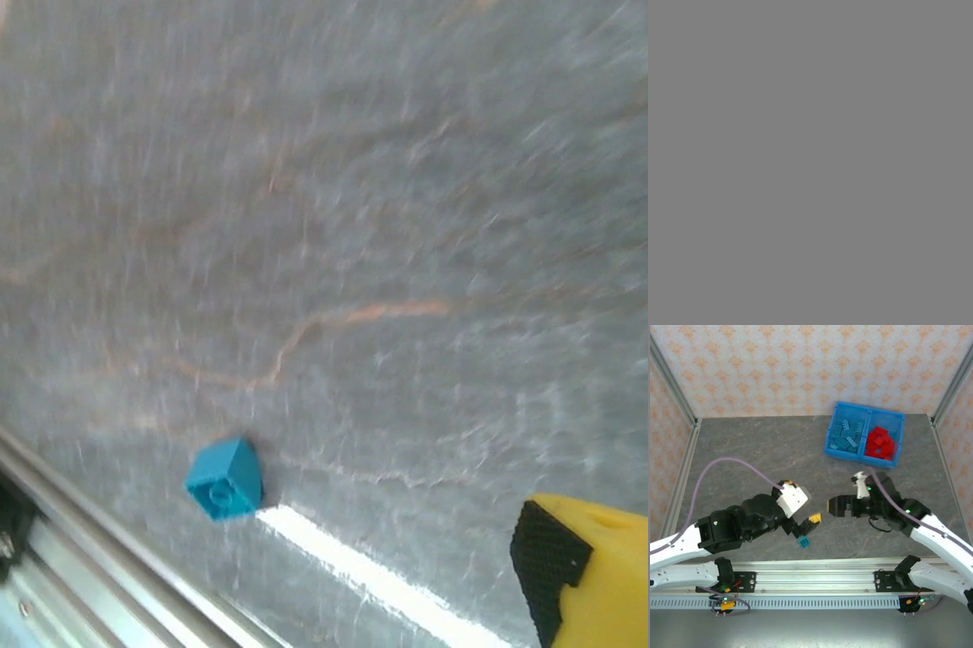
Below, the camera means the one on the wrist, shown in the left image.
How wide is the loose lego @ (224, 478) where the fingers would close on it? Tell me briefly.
I'd say 4.4 cm.
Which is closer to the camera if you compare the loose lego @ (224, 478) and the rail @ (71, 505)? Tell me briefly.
The closer one is the loose lego.
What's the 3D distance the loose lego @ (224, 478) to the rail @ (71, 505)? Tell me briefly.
I get 16.4 cm.
